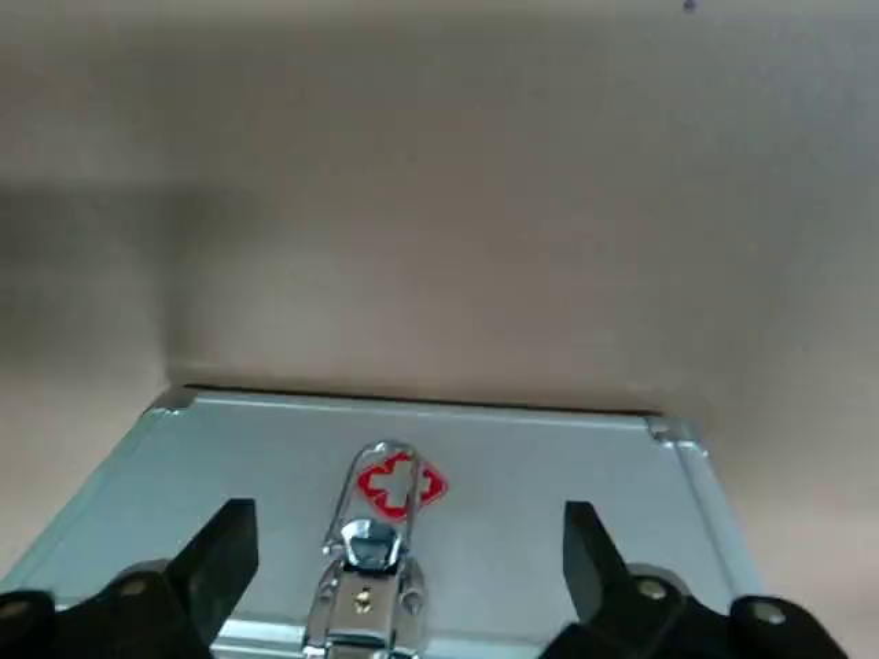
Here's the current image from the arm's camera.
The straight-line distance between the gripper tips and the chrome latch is 3 centimeters.
